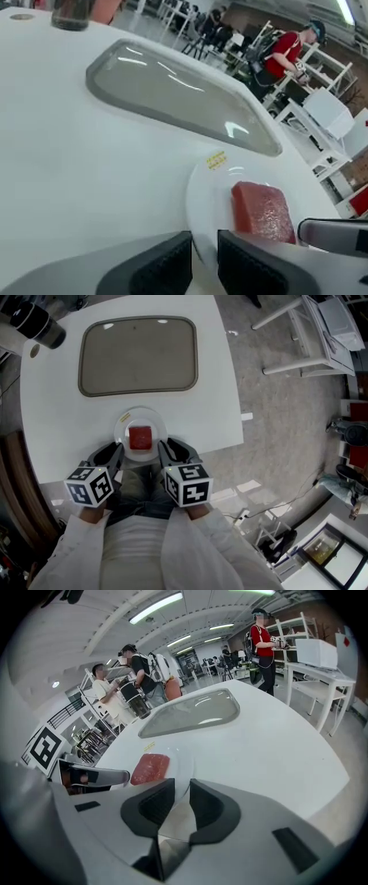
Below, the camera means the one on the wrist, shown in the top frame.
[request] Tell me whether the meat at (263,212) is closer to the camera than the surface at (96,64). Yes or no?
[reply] yes
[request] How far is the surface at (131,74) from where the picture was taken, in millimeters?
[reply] That's 243 mm.
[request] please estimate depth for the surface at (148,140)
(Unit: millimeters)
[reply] The camera is 172 mm from the surface at (148,140).
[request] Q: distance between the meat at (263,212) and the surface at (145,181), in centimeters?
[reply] Estimated: 10.7 cm.
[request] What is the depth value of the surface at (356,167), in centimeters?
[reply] It's roughly 215.4 cm from the lens.
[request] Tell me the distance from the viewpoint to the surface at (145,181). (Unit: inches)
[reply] The camera is 5.5 in from the surface at (145,181).
